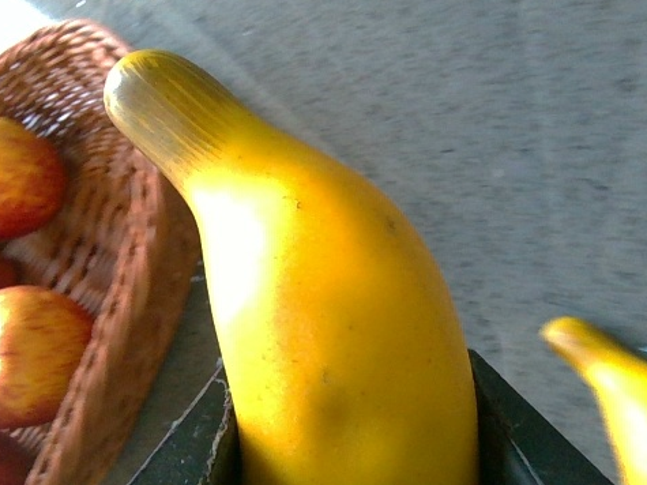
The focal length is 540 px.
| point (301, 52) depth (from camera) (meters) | 0.314 |
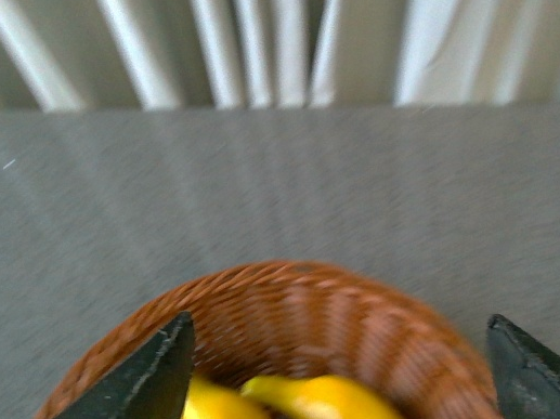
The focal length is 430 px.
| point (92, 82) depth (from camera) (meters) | 0.575 |
